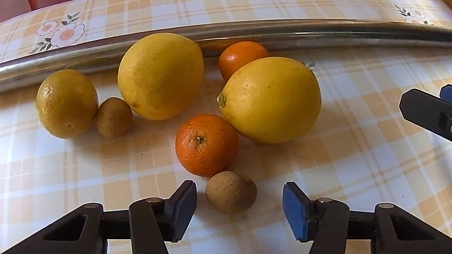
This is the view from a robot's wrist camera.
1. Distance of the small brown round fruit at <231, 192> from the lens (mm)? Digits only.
149
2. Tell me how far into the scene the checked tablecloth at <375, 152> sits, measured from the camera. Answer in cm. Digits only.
19.7
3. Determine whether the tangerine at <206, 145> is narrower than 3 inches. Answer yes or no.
yes
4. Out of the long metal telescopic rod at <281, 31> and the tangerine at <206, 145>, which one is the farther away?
long metal telescopic rod
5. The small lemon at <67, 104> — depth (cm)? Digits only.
15.5
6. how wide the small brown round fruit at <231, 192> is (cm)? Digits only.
2.8
